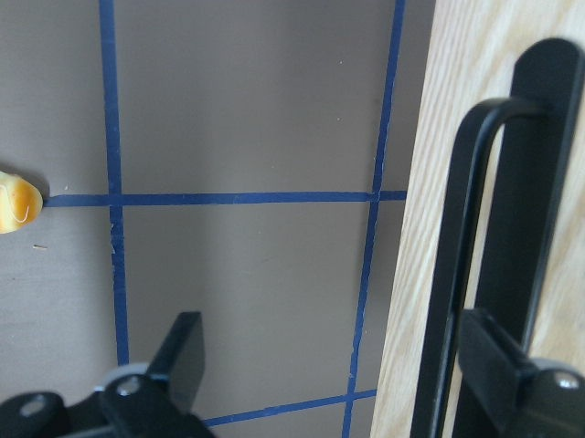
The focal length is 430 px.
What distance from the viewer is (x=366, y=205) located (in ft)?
1.39

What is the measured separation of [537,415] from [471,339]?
52 millimetres

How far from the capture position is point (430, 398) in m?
0.17

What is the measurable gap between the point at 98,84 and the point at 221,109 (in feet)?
0.31

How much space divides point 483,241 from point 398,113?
24.2 cm

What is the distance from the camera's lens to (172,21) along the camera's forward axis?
0.32 metres

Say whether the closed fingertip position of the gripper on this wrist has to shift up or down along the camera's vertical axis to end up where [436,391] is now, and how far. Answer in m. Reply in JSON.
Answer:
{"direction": "down", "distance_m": 0.030}

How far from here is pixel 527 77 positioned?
0.17m

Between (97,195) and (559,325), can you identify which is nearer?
(559,325)

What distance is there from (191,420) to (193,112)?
30.2 cm

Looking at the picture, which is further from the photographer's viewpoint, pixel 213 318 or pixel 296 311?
pixel 296 311

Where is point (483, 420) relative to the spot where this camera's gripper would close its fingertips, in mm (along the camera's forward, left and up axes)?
(29, -70, -51)

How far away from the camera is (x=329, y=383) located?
18.73 inches

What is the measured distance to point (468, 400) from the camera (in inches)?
7.68

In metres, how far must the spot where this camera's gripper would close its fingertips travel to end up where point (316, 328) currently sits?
0.30

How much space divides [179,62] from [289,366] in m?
0.31

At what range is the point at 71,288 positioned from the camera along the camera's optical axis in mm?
357

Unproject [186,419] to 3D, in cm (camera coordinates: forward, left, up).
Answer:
(8.1, 2.1, -3.8)

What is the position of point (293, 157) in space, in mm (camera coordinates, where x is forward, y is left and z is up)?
(386, 6, 54)

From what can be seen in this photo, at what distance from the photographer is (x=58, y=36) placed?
0.994ft

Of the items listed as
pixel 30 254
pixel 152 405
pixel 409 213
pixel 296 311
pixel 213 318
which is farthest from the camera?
pixel 296 311

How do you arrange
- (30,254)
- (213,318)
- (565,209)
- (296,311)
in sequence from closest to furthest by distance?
1. (565,209)
2. (30,254)
3. (213,318)
4. (296,311)

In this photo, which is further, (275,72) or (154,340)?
(154,340)

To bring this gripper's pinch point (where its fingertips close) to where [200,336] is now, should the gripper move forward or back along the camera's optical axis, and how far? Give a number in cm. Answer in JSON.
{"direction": "back", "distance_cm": 1.9}

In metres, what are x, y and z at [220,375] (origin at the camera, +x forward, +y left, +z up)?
(0.429, 0.080, -0.159)

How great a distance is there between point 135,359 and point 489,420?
1.041ft

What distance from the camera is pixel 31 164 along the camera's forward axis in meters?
0.32
